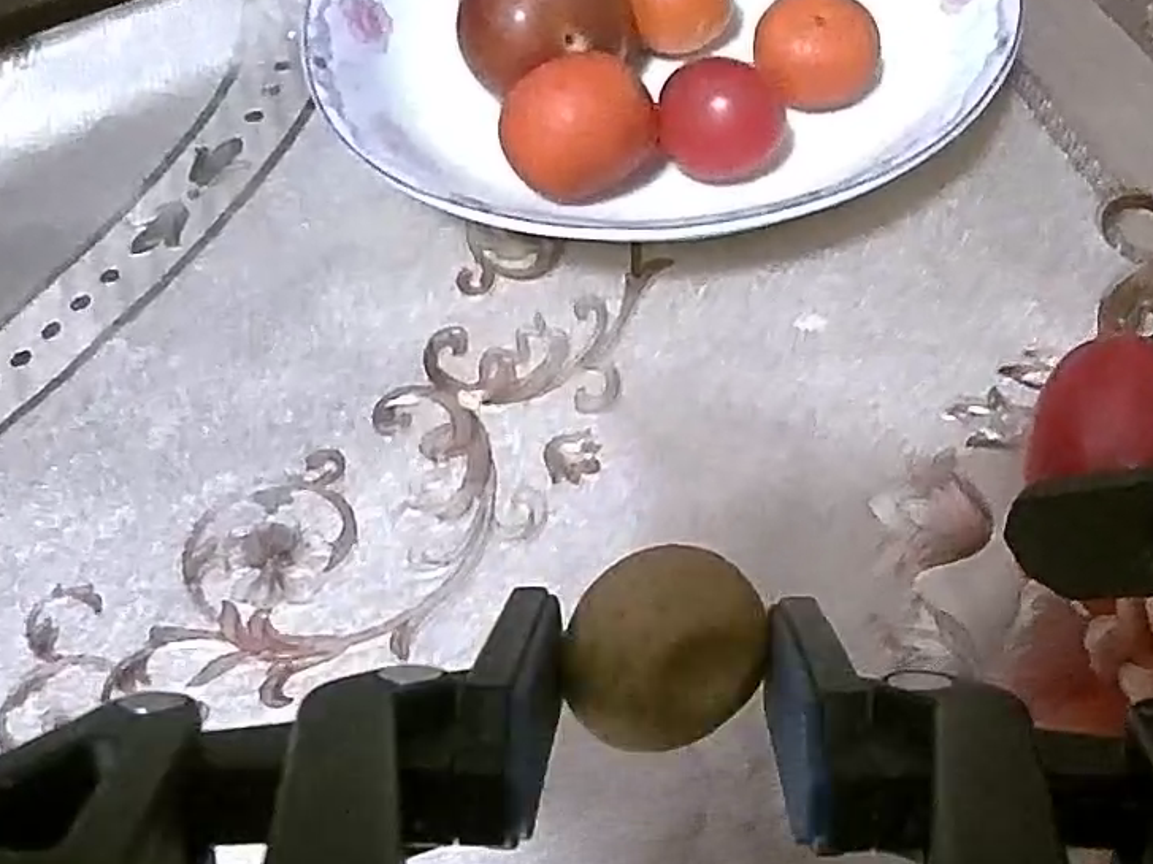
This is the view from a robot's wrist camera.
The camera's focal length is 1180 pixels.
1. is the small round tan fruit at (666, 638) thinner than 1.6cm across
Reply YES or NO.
NO.
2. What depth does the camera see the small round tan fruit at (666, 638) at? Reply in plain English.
Its depth is about 14cm.
